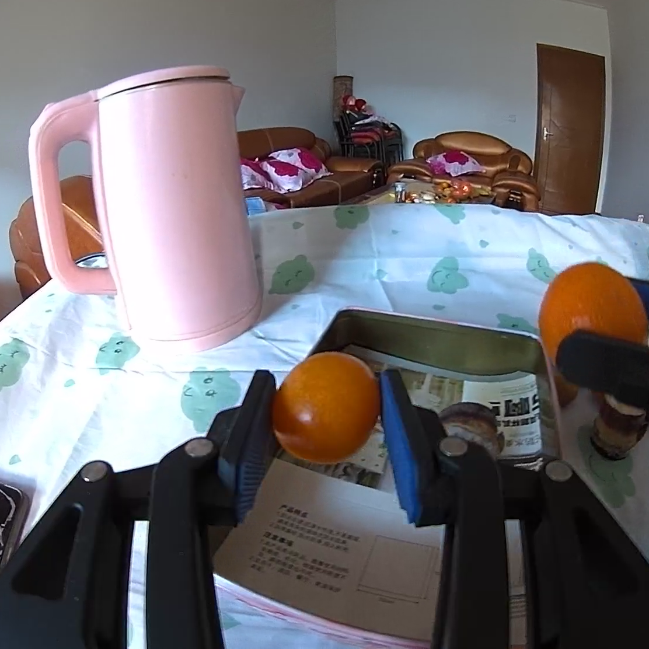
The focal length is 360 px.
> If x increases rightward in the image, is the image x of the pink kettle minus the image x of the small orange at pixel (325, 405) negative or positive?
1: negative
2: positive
1
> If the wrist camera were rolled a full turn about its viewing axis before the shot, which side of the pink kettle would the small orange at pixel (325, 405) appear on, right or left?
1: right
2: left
1
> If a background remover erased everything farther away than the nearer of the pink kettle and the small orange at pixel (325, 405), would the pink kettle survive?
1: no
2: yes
1
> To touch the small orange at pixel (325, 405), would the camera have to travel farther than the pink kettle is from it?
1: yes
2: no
2
